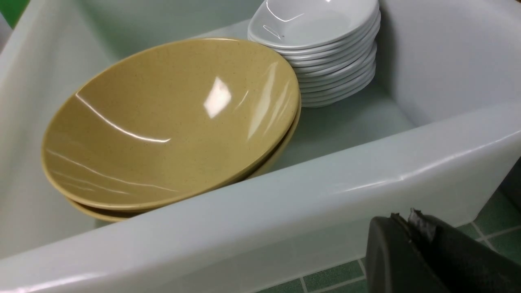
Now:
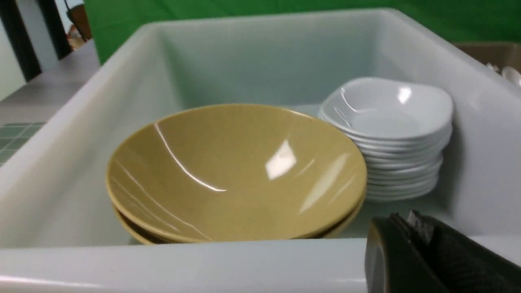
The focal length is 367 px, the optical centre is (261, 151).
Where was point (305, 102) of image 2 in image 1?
[238, 19]
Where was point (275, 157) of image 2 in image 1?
[212, 92]
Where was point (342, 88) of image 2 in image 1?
[265, 1]
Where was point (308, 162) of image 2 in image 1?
[247, 89]
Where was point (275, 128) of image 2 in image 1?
[205, 61]
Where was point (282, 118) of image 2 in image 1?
[209, 48]
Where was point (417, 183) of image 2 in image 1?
[356, 80]
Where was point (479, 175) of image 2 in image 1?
[412, 56]
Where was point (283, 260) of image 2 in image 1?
[213, 211]
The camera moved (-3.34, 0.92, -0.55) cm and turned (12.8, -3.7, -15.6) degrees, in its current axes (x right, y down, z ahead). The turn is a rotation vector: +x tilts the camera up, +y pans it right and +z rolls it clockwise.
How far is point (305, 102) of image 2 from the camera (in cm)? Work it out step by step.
Match in image 1: (238, 19)
Lens distortion: small
Corrected for the turn = (238, 19) rotated by (-12.8, 3.7, 15.6) degrees = (286, 107)
Parallax in x = 286 - 305 = -19 px
Pixels from centre = 286 - 261 = 25 px
Depth = (focal length · move right - pixels from centre · move ahead) / parallax = (367 · (-3.34) - 25 · (-0.55)) / (-19) = (-1225.78 - (-13.75)) / (-19) = -1212.03 / (-19) = 63.8 cm
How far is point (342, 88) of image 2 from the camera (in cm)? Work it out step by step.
Match in image 1: (265, 1)
Lens distortion: small
Corrected for the turn = (265, 1) rotated by (-12.8, 3.7, 15.6) degrees = (315, 98)
Parallax in x = 315 - 342 = -27 px
Pixels from centre = 315 - 261 = 54 px
Depth = (focal length · move right - pixels from centre · move ahead) / parallax = (367 · (-3.34) - 54 · (-0.55)) / (-27) = (-1225.78 - (-29.7)) / (-27) = -1196.08 / (-27) = 44.3 cm
